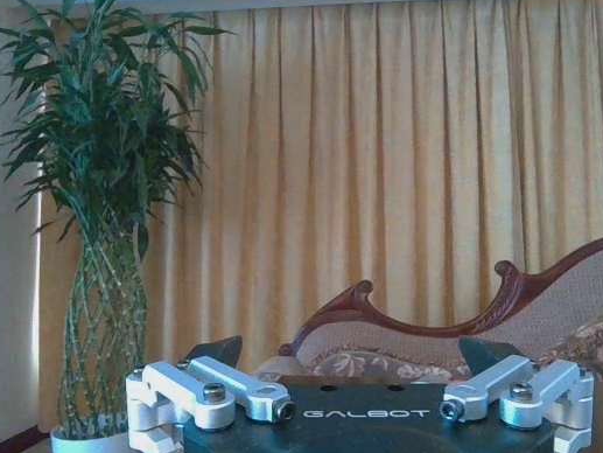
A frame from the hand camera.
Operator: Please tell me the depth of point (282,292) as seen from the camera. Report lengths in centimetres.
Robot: 240
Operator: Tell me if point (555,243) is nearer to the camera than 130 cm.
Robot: no
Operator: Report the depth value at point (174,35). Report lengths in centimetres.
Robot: 255
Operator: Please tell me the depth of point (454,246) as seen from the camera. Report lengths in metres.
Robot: 2.26
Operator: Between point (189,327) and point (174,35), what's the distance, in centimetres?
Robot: 158
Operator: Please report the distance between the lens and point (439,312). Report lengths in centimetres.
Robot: 227
